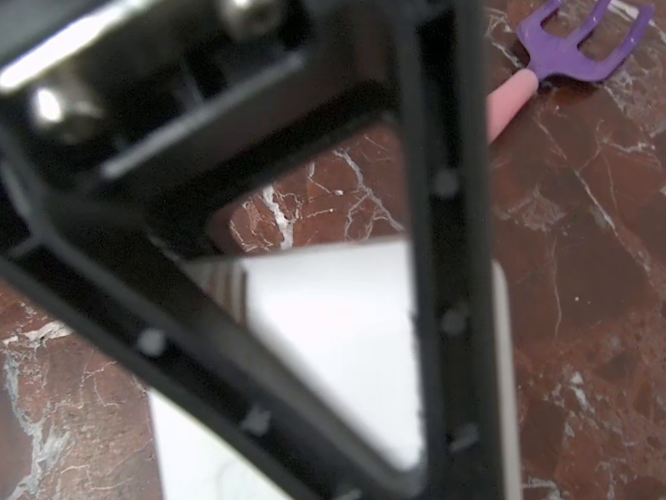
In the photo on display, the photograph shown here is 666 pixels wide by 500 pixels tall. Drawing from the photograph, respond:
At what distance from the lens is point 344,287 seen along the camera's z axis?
0.07 m

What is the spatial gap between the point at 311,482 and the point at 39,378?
237 mm

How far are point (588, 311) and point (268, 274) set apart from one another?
9.39 inches

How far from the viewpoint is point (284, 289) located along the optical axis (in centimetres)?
6.8

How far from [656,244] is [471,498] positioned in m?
0.28

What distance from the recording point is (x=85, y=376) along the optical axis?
0.809 feet

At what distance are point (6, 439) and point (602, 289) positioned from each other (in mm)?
309

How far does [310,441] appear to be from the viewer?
0.06 m

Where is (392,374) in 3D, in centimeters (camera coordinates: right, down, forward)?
(0.8, 1.5, 6.3)

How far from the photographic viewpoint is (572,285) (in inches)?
10.34

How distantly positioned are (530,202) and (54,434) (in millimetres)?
278

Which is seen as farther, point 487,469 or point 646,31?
point 646,31

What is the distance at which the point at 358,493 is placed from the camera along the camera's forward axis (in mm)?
61

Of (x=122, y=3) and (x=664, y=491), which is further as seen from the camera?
(x=664, y=491)

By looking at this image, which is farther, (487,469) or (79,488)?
(79,488)

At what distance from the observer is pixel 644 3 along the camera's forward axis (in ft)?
1.24

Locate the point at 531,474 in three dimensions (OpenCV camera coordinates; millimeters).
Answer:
(92, 98, 218)

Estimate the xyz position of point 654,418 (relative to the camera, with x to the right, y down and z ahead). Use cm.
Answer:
(15.8, 7.8, 22.8)

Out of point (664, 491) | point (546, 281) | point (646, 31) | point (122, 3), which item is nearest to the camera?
point (122, 3)

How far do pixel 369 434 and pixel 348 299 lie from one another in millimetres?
17

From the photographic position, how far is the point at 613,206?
0.29 m

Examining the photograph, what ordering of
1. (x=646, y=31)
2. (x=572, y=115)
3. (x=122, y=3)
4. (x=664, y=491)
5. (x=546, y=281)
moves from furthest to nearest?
(x=646, y=31) > (x=572, y=115) > (x=546, y=281) > (x=664, y=491) > (x=122, y=3)

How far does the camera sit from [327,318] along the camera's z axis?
0.217 ft
